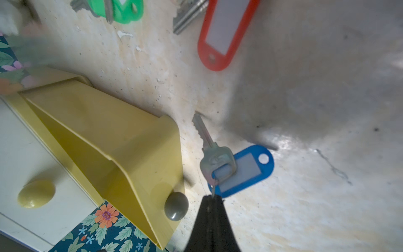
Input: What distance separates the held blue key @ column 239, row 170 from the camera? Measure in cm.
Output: 9.3 centimeters
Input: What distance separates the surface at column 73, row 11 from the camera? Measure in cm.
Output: 14.2 centimeters
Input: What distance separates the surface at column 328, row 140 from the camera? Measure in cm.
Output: 7.6 centimeters
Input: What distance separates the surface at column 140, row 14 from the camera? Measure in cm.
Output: 9.8 centimeters
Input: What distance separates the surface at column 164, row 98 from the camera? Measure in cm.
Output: 13.1 centimeters
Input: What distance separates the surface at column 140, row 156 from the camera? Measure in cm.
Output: 10.8 centimeters
